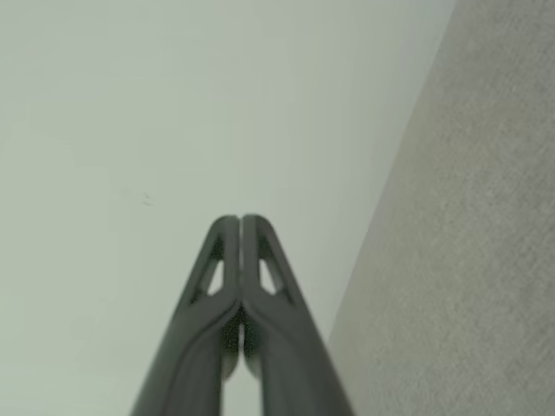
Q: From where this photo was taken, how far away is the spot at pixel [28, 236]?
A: Approximately 63.0 centimetres.
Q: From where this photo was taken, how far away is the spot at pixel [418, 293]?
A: Approximately 33.4 centimetres.
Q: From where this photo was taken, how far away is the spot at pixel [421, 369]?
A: Approximately 31.5 centimetres.
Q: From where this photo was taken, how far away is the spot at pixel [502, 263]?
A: Approximately 24.6 centimetres.
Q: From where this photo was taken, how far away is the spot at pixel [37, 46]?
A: Approximately 54.3 centimetres.
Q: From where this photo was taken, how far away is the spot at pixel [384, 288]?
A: Approximately 40.4 centimetres.
